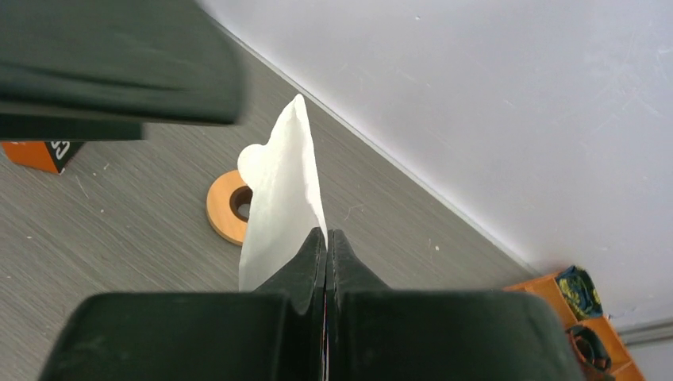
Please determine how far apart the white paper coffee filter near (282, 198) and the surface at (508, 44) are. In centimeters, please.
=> Around 50.0 cm.
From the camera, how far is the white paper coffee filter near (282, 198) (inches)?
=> That's 5.8 in.
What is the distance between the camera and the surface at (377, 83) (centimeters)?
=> Roughly 63.4 cm from the viewpoint.
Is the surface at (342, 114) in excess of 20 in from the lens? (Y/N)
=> Y
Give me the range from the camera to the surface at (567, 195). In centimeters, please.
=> I'd say 58.7 cm.
